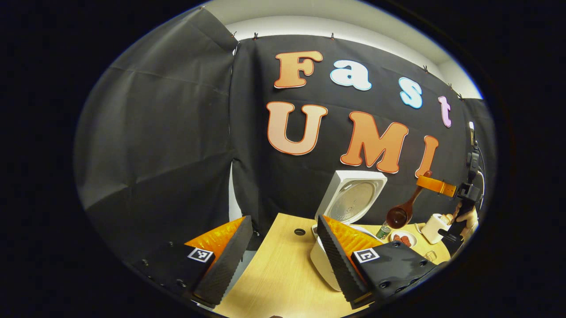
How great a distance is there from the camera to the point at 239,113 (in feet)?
2.597

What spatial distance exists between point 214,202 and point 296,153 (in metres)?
0.582

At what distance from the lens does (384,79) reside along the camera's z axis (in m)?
0.516

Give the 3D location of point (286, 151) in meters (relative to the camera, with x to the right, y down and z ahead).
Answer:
(0.024, -0.057, 0.783)

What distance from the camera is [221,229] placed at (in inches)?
4.24

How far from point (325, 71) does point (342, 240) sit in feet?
2.771

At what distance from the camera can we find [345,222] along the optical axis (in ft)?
1.571

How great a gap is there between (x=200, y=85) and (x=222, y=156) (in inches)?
17.73

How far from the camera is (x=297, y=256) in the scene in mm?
447

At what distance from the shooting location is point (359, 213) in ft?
1.536

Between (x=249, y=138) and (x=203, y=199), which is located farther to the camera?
(x=249, y=138)

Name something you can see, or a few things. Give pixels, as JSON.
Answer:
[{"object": "counter", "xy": [283, 273]}]

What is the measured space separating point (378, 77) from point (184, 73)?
38.45 inches

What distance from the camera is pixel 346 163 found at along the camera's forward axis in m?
0.682

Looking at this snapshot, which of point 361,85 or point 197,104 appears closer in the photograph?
point 197,104

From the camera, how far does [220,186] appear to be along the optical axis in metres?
0.784

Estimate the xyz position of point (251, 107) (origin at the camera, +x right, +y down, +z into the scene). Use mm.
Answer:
(-188, -373, 802)

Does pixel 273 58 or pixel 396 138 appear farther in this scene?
pixel 273 58
